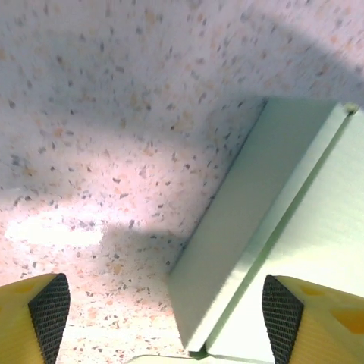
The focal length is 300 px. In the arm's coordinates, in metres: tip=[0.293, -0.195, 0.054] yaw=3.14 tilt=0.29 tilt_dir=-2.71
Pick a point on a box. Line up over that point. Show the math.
Box: pixel (351, 197)
Spot straight below the gripper: (140, 224)
Gap right in the image ≈ 0.069 m
Gap up in the image ≈ 0.023 m
Image right, in the arm's axes = (cos(yaw), sin(yaw)) = (cos(3.14), sin(3.14)) = (-1.000, 0.002)
Image up, in the arm's axes = (-sin(yaw), cos(yaw)) = (-0.002, -1.000)
Move = gap right × image right + gap up × image up = 0.069 × (-1.000, 0.002) + 0.023 × (-0.002, -1.000) = (-0.069, -0.023) m
Target = tip + move = (0.293, -0.195) + (-0.069, -0.023) = (0.224, -0.218) m
Distance to move = √((-0.069)² + (-0.023)²) = 0.073 m
Already lined up (within 0.02 m)? 0.073 ≥ 0.02, so no
